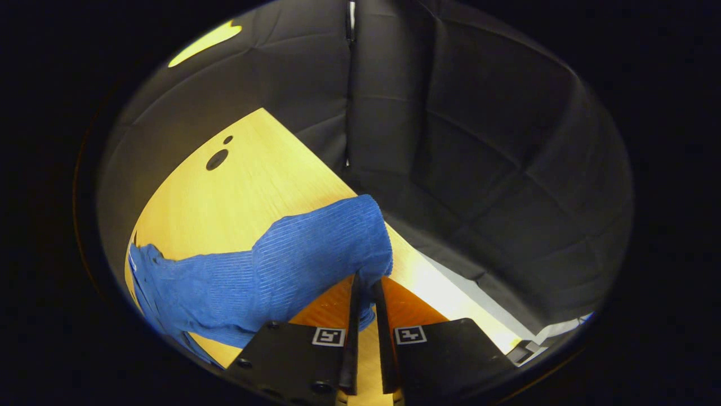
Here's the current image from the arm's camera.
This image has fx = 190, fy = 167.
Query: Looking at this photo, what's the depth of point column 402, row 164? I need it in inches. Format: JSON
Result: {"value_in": 26.4}
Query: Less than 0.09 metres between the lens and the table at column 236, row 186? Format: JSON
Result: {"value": false}
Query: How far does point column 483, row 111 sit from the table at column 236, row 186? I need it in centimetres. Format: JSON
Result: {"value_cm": 49.9}
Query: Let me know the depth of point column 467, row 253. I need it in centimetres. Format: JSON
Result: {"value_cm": 70.8}
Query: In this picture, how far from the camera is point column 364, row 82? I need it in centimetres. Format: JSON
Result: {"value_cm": 41.4}
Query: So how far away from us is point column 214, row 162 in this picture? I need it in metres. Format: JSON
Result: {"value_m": 0.264}
